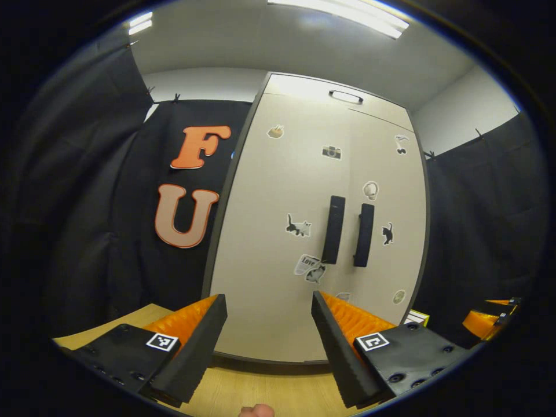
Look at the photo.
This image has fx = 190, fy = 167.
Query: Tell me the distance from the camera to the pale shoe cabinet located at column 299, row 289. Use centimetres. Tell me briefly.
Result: Looks like 35 centimeters.
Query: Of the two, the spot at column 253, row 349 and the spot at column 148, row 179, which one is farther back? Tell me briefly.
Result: Looks like the spot at column 148, row 179.
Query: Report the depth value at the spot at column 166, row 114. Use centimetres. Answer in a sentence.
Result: The camera is 94 centimeters from the spot at column 166, row 114.
